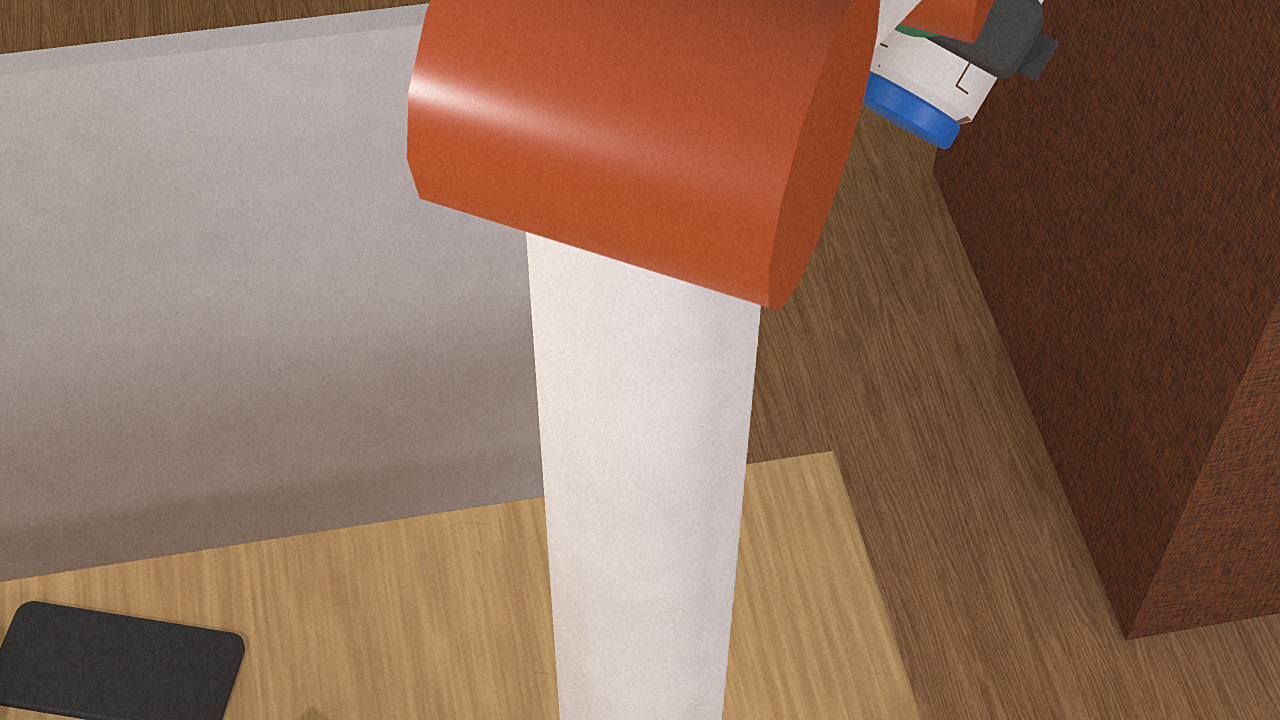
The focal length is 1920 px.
Query: Say how far pixel (523,711) is from pixel (734,659). [millimetres] A rough figure will do. Leave out the unit.
Result: 135
Query: Say how far pixel (116,695) is from pixel (1255,669). [millimetres] A rough figure will do. Leave out the unit.
Result: 1268
Query: Say how far pixel (895,203) is from pixel (637,387). [millimetres] A rough figure will do. Leave out the unit.
Result: 1917
